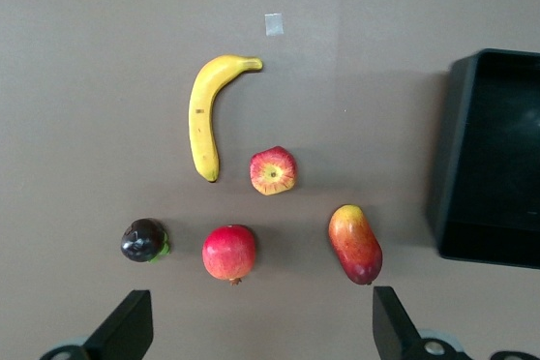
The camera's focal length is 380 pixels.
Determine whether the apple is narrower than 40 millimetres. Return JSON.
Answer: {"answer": false}
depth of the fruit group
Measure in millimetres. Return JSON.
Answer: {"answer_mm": 522}
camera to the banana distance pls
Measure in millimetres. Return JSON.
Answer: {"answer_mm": 526}
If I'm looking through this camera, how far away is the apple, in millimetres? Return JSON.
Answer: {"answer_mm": 509}
